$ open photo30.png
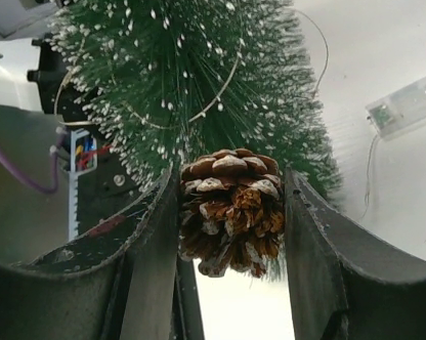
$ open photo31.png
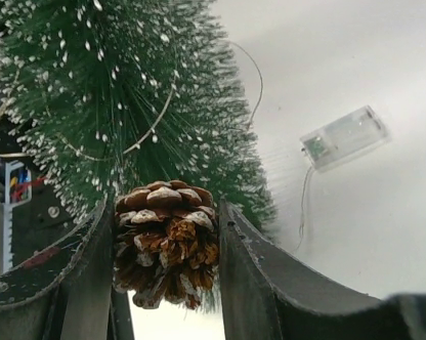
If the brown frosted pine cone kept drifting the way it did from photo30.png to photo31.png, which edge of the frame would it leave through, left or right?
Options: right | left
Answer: left
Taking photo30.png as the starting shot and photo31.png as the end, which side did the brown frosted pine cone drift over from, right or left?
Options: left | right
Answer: right
